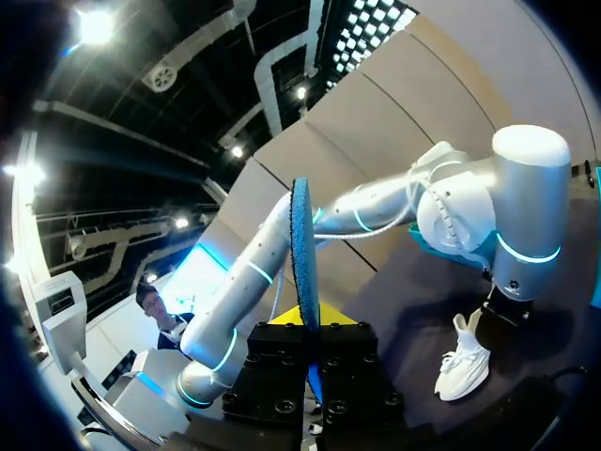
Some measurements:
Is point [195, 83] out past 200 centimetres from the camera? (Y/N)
Y
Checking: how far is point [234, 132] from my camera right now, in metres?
Maybe 4.600 metres.
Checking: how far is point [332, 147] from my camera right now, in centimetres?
Roughly 182.5 centimetres.
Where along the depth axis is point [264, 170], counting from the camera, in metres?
That's 1.616 metres.
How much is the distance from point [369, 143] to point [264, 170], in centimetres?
Straight line: 105.3 centimetres.
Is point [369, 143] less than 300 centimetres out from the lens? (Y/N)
Y
